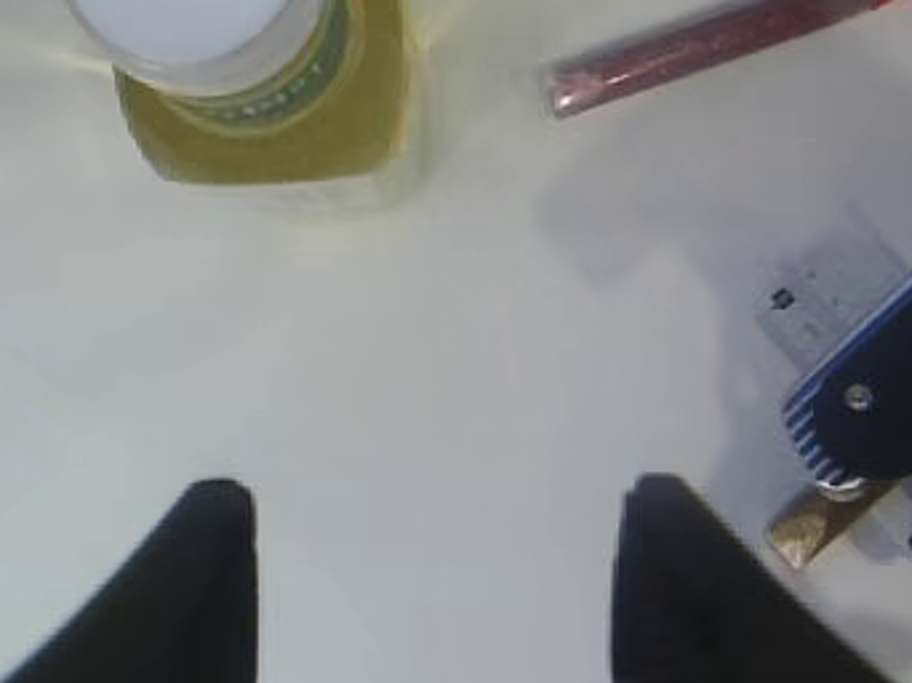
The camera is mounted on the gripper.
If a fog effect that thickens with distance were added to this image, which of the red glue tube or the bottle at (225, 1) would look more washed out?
The red glue tube
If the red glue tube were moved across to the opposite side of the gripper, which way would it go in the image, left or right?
Left
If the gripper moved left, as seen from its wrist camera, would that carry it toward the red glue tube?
No
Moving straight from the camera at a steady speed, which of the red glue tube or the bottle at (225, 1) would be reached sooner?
The bottle
